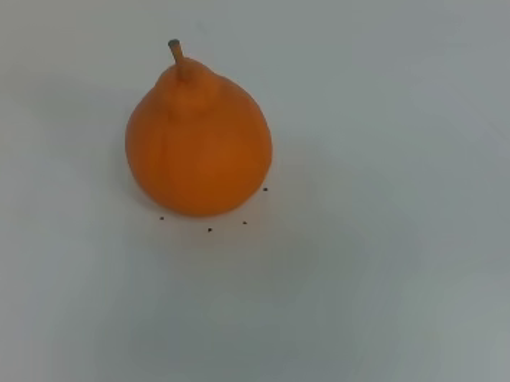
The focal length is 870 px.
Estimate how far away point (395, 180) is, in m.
0.542
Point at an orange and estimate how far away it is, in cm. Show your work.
Location: (197, 147)
Opposite edges: (140, 102), (259, 190)
Apparent span = sqrt((259 - 140)^2 + (190 - 102)^2) = 148 px
Actual span ≈ 8.2 cm
Distance from the camera = focal length * actual span / apparent span = 870 * 8.2 / 148 = 48.2 cm
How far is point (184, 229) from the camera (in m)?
0.507
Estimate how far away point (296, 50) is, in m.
0.631
